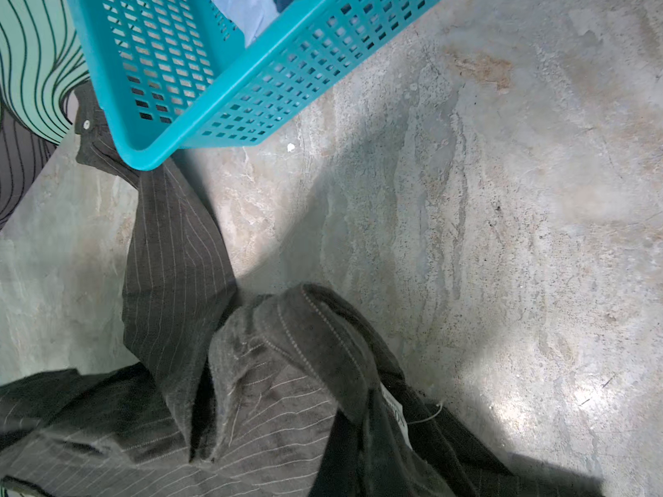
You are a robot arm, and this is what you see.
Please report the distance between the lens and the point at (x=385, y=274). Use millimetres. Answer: 235 millimetres
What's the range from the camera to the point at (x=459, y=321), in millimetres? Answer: 209 millimetres
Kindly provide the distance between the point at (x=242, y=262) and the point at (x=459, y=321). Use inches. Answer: 8.7 inches
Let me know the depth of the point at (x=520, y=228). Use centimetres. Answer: 18.6 centimetres
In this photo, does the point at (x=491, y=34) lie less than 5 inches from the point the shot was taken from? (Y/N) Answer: N
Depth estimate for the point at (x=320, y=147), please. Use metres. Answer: 0.258 metres
